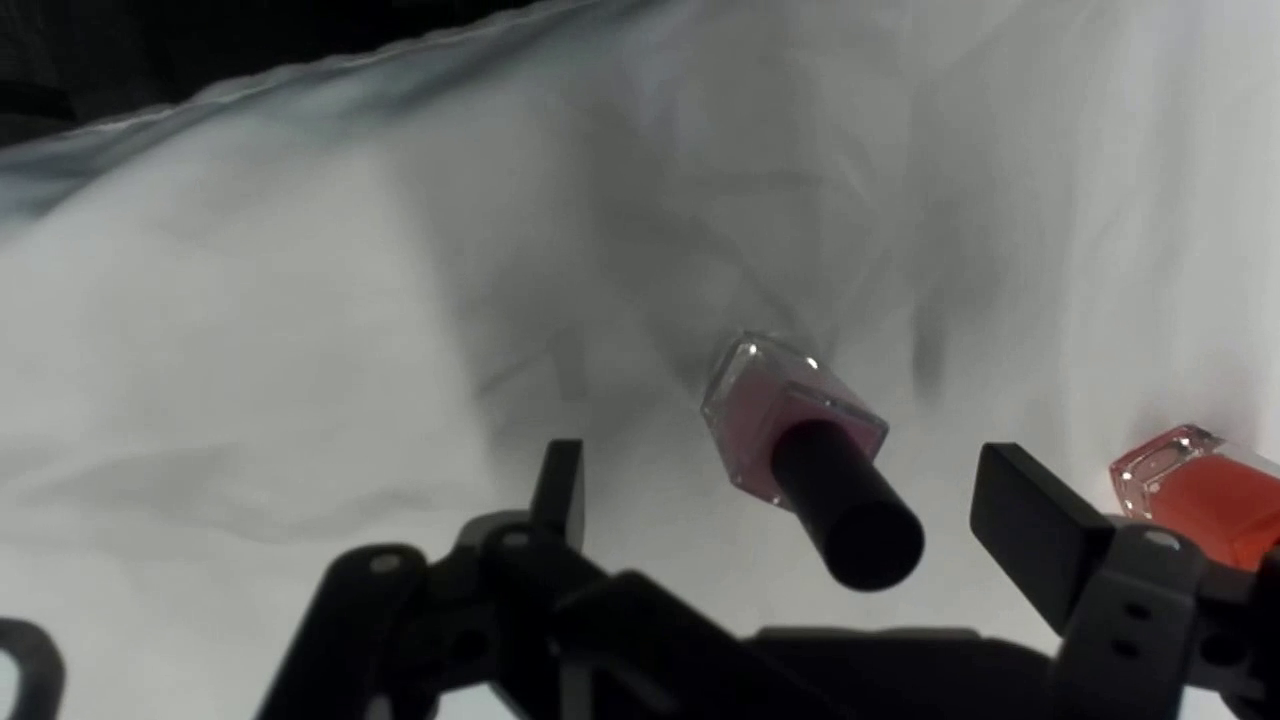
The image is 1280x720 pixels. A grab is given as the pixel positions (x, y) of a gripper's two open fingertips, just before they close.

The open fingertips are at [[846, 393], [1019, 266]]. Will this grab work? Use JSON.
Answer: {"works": false, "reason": "finger_hits_object"}

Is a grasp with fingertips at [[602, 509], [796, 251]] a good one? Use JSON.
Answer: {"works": false, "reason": "misses"}

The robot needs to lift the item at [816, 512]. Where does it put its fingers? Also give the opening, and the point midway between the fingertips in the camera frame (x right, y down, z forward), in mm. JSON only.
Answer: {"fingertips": [[733, 518], [898, 405]], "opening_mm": 40, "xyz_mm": [35, 20, 148]}

